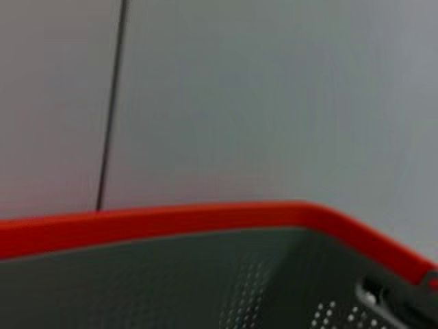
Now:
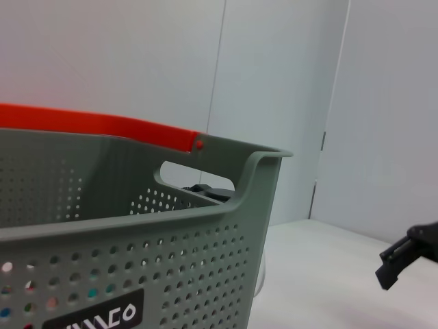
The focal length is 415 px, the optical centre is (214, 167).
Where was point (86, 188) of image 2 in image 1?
[270, 282]
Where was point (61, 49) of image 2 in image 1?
[264, 126]
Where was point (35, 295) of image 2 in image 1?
out of view
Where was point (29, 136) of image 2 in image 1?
[225, 237]
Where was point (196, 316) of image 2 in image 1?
out of view
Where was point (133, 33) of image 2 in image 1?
[342, 93]
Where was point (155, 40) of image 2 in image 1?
[363, 96]
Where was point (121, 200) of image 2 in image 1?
[307, 300]
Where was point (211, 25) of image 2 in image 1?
[427, 67]
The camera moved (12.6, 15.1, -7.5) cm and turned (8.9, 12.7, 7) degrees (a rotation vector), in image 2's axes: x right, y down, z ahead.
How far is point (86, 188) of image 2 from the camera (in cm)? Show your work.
Match in image 1: (270, 282)
Lens distortion: small
Without the rotation = (270, 282) rotated by (-8.9, -12.7, -7) degrees = (197, 351)
Disparity in y = 351 - 188 = 163 px
Pixels from centre = 351 - 167 = 184 px
Depth = (focal length · move down - pixels from centre · move ahead) / disparity = (415 · 15.1 - 184 · (-7.5)) / 163 = (6266.5 - (-1380)) / 163 = 7646.5 / 163 = 46.9 cm
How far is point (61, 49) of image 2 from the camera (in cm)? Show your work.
Match in image 1: (264, 126)
Lens distortion: small
Without the rotation = (264, 126) rotated by (-8.9, -12.7, -7) degrees = (170, 191)
Disparity in y = 191 - 49 = 142 px
Pixels from centre = 191 - 167 = 24 px
Depth = (focal length · move down - pixels from centre · move ahead) / disparity = (415 · 15.1 - 24 · (-7.5)) / 142 = (6266.5 - (-180)) / 142 = 6446.5 / 142 = 45.4 cm
